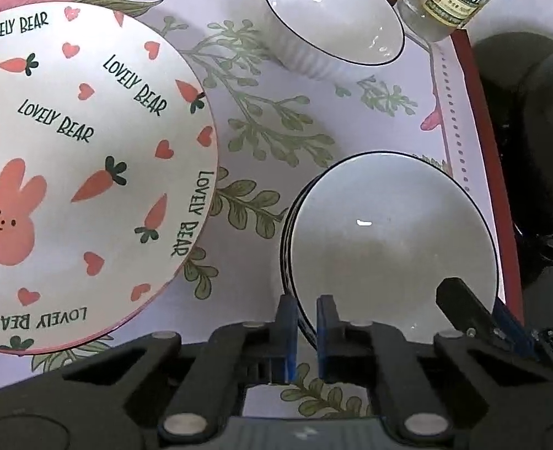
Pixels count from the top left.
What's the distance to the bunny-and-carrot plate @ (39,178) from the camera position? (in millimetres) approx. 200 mm
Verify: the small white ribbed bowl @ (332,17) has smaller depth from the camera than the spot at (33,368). no
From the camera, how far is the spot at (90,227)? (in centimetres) approx. 20.4 cm
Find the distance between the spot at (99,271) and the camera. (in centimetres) approx. 19.5 cm
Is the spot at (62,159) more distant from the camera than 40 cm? no
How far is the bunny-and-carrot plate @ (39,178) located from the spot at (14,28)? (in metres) approx. 0.102 m
